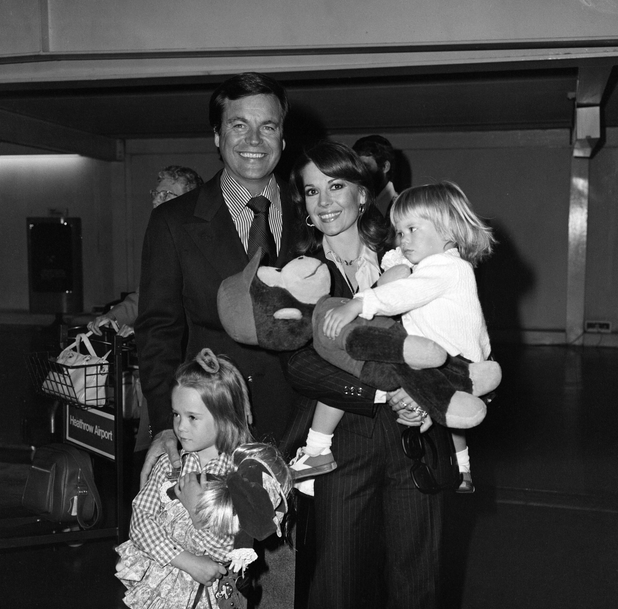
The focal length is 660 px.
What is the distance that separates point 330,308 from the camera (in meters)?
1.45

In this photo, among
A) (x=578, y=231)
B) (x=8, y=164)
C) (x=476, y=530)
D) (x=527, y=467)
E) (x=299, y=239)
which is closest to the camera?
(x=299, y=239)

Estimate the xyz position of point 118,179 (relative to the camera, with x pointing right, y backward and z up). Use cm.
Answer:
(-296, -1031, 195)

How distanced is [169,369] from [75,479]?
1.72 metres

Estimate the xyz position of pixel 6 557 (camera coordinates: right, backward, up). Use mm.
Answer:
(-1478, -3230, -1235)

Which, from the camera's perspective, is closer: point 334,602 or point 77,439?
point 334,602

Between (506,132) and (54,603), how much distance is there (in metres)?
8.21

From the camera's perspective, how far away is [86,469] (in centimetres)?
323

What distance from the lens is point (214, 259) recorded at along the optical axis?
72.4 inches

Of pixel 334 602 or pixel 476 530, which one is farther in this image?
pixel 476 530

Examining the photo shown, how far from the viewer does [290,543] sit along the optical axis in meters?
2.03

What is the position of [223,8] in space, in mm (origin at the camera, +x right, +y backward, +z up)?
(-496, -3836, 1715)

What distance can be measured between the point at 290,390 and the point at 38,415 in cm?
443

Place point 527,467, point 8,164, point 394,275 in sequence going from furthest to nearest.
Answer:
point 8,164
point 527,467
point 394,275

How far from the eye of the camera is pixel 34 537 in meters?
3.09

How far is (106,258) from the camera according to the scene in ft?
33.8

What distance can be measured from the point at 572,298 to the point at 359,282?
8.13 metres

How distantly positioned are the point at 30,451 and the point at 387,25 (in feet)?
11.9

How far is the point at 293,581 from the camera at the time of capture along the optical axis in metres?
2.06

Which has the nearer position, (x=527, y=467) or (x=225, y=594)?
(x=225, y=594)

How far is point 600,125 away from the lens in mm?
6589

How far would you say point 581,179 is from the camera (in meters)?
8.96

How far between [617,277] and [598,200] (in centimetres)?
110
